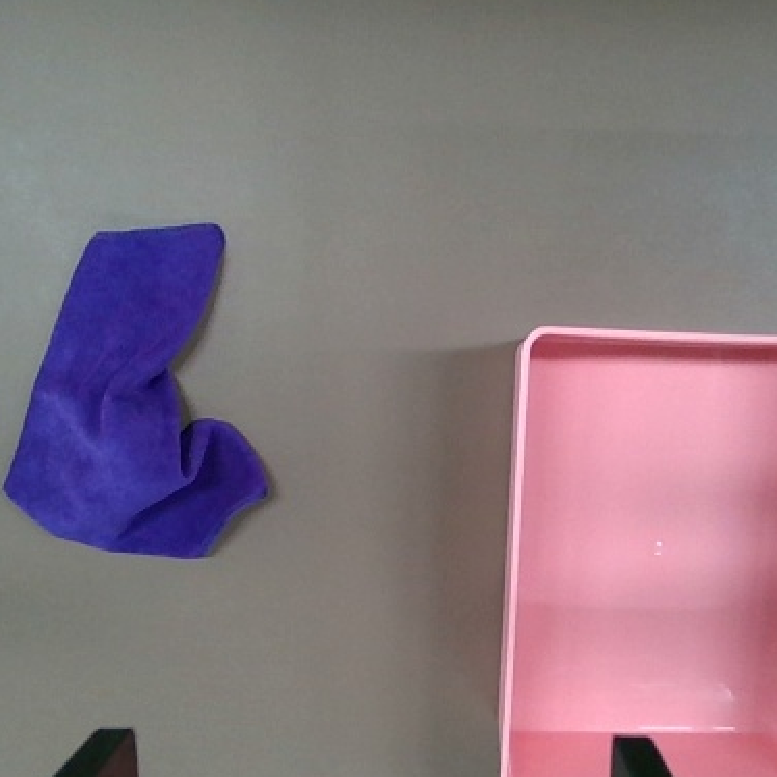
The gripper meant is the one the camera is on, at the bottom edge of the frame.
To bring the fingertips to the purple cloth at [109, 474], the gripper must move 8.3 in left, 0.1 in up and 15.6 in forward.
